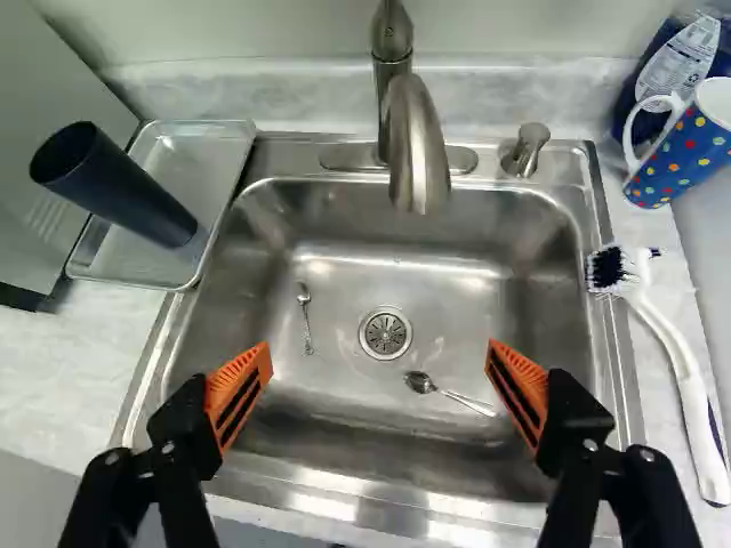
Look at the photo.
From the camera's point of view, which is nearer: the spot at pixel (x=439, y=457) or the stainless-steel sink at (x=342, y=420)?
the spot at pixel (x=439, y=457)

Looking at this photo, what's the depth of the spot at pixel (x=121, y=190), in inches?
12.6 inches

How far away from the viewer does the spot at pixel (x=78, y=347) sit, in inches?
15.3 inches

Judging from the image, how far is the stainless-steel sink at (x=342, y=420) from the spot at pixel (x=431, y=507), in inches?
9.9 inches

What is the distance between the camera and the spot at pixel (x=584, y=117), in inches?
16.6 inches

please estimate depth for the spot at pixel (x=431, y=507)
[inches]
11.4 inches

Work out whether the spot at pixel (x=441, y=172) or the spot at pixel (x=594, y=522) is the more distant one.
the spot at pixel (x=441, y=172)

